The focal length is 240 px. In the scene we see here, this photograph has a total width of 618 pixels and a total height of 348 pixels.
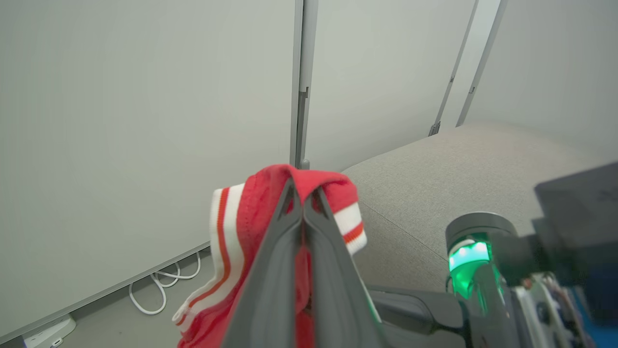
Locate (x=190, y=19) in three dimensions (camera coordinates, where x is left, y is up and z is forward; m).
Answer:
(0.229, 0.289, 0.454)

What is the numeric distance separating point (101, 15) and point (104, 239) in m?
0.45

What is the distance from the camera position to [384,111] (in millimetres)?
1037

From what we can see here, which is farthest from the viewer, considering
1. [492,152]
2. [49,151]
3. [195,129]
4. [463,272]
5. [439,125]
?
[439,125]

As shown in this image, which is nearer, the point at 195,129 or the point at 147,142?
the point at 147,142

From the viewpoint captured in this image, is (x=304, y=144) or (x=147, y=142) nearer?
(x=147, y=142)

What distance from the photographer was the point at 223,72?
539mm

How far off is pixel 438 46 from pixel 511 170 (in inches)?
29.67

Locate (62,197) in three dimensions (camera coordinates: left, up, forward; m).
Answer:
(0.472, -0.062, 0.434)

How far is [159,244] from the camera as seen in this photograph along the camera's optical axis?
61.1 centimetres

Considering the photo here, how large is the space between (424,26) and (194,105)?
950 mm

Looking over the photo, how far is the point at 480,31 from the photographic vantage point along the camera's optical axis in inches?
45.09

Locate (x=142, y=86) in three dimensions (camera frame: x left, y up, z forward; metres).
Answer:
(0.319, 0.155, 0.450)

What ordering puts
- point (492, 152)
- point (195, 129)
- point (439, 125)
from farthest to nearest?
point (439, 125), point (492, 152), point (195, 129)

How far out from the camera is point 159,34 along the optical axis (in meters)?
0.43

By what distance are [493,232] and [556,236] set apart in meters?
0.08

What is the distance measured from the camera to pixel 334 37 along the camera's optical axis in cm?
69.9

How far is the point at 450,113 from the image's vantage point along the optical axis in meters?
1.40

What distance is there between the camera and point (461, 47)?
4.015 feet

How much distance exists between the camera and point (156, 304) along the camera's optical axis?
2.026ft

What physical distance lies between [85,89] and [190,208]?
348 millimetres

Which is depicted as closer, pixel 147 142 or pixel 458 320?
pixel 458 320

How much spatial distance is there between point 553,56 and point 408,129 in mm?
659
